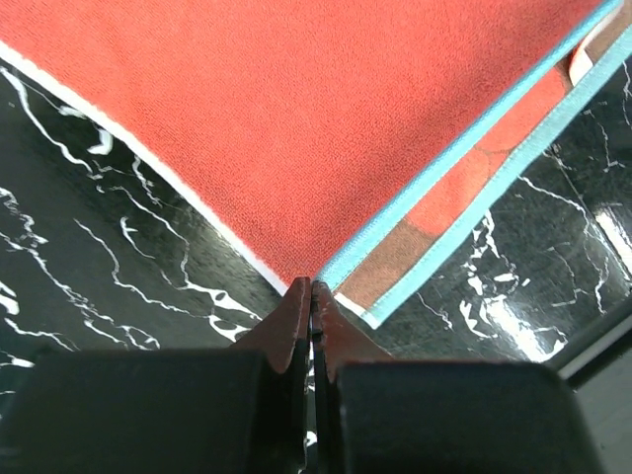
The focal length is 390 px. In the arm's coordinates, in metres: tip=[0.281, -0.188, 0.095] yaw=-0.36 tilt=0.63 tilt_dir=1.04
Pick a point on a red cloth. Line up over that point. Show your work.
Red cloth: pixel (294, 111)
Where the gripper would land: (299, 248)
Error right in the picture ~ -0.002 m
Error up in the picture ~ 0.072 m
Picture right, in the arm's axes = (cos(yaw), sin(yaw)) = (cos(-0.36), sin(-0.36)) = (0.936, -0.352)
Picture up, in the arm's axes = (-sin(yaw), cos(yaw)) = (0.352, 0.936)
Move = error right * picture right + error up * picture up = -0.002 * (0.936, -0.352) + 0.072 * (0.352, 0.936) = (0.023, 0.068) m
Target = tip + move = (0.281, -0.188) + (0.023, 0.068) = (0.304, -0.120) m
Length of the move = sqrt(0.023**2 + 0.068**2) = 0.072 m
Lined up before the move (within 0.02 m)? 0.072 >= 0.02, so no
